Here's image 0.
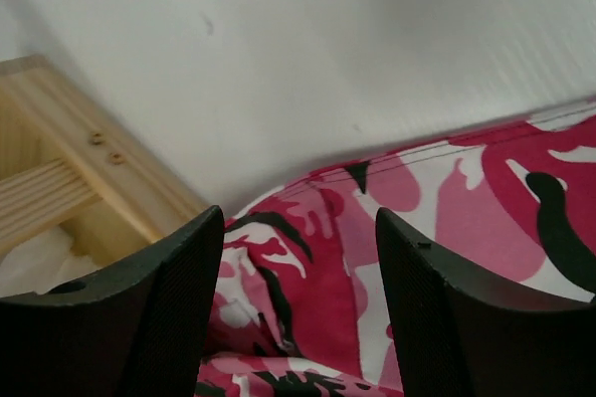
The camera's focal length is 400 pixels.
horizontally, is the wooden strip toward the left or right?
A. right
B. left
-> B. left
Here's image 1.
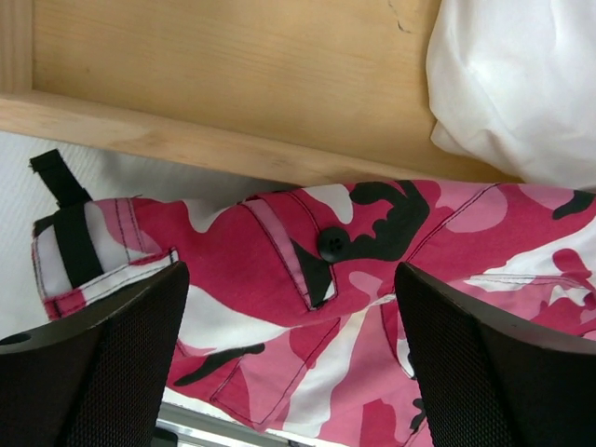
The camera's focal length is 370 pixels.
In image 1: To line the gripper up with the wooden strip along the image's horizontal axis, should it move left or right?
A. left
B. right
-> A. left
